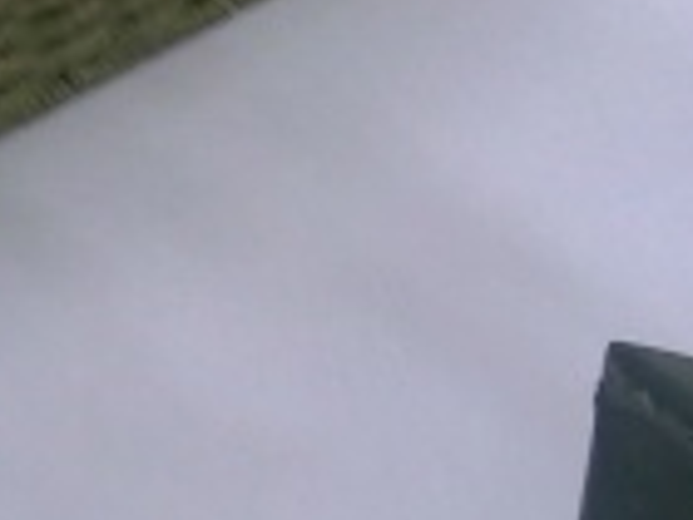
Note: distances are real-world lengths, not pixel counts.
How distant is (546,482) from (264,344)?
0.07 m

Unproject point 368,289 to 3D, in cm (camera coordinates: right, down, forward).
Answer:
(0.4, 0.7, 26.0)

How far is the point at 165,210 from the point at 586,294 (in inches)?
3.99

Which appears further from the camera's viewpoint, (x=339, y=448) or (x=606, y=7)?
(x=606, y=7)

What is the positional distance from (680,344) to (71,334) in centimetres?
13.6

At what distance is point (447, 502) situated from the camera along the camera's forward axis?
22.7 cm

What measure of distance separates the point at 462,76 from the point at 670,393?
0.23m

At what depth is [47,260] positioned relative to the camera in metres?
0.26

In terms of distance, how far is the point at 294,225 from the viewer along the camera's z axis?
0.27 metres

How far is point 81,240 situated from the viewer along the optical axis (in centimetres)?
26.1

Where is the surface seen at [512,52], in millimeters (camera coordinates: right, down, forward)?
(43, -57, 319)

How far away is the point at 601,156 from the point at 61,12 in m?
0.14

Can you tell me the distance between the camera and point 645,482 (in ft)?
0.30

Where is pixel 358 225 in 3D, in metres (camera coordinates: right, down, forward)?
(0.002, -0.008, 0.273)

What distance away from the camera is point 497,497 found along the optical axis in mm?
229

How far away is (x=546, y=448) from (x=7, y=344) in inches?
4.74

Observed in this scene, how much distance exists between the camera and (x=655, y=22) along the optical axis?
33.1 cm

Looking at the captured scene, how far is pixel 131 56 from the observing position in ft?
0.98

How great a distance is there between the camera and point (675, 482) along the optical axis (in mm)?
89
